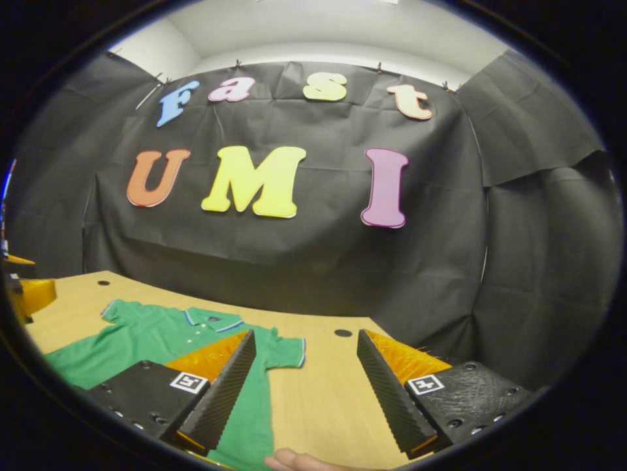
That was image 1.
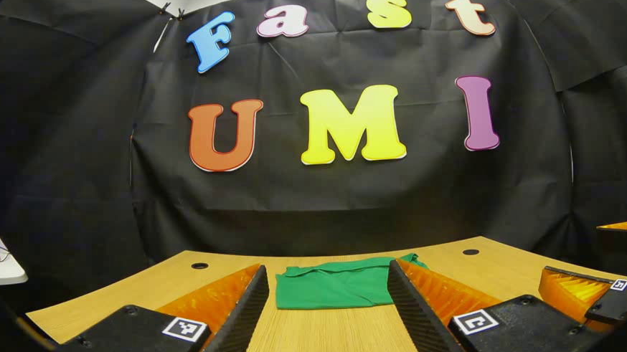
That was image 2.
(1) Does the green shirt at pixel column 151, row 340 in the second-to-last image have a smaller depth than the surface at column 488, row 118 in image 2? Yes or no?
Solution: Yes
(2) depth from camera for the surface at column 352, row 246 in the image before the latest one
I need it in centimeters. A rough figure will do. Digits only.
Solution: 67
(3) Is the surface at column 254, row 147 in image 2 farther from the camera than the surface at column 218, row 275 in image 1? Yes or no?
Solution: Yes
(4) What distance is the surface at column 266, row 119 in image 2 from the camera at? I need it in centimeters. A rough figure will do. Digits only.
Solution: 77
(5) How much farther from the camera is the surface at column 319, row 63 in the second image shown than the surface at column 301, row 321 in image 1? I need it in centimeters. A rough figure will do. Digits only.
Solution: 12
